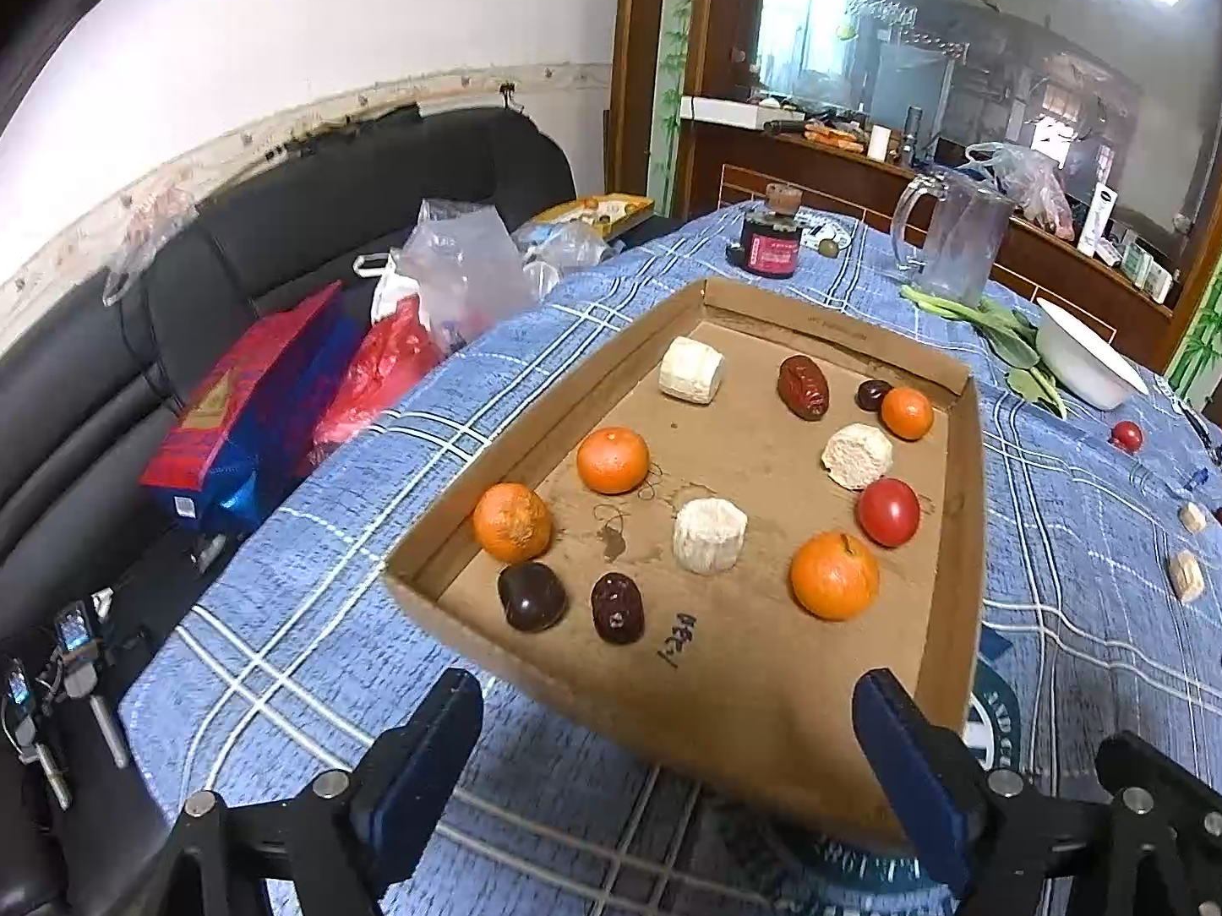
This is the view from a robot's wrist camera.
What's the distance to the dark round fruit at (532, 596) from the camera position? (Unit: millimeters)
182 mm

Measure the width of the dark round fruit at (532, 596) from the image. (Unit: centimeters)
2.4 cm

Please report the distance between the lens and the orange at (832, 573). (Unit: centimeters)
18.9 cm

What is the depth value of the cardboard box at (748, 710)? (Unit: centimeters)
17.9 cm

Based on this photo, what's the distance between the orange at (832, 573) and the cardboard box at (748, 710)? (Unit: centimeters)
6.0 cm

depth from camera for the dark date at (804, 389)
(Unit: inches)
11.1 in

